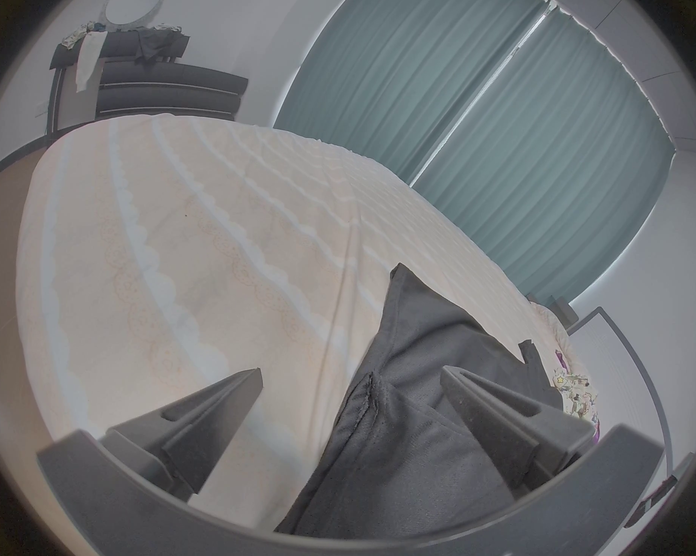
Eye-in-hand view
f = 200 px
### Quick sanity check: the point at (522, 274) more than 200 cm out from the camera? Return a boolean.
False

### How far is the point at (522, 274) from the point at (502, 203)?
64.1 cm

### Looking at this photo, what's the depth of the point at (465, 216)?
134.6 cm

### Which has the larger distance to the camera, the point at (257, 156) or the point at (444, 126)?
The point at (444, 126)

### Could you work out the distance between the point at (257, 156) and the point at (444, 126)?
150.0 cm

### If I'm looking through this camera, how far away is the point at (202, 349)?
8.9 cm

